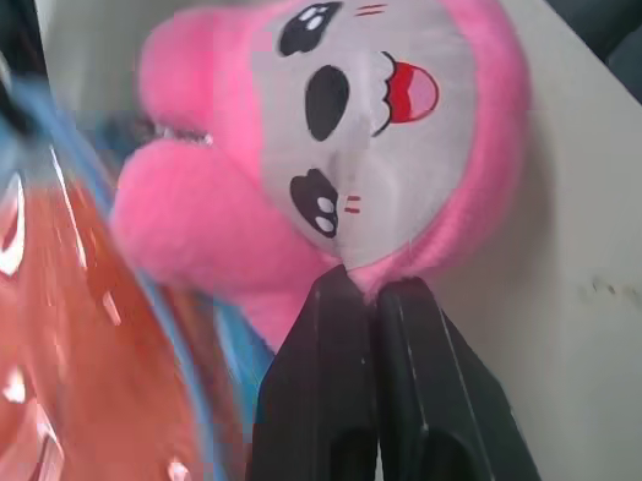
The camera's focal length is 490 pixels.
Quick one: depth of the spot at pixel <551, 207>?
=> approx. 147 mm
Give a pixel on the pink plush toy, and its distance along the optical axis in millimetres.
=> <355, 111>, 99 mm
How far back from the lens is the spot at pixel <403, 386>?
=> approx. 62 mm
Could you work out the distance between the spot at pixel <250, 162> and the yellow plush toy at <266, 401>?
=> not found
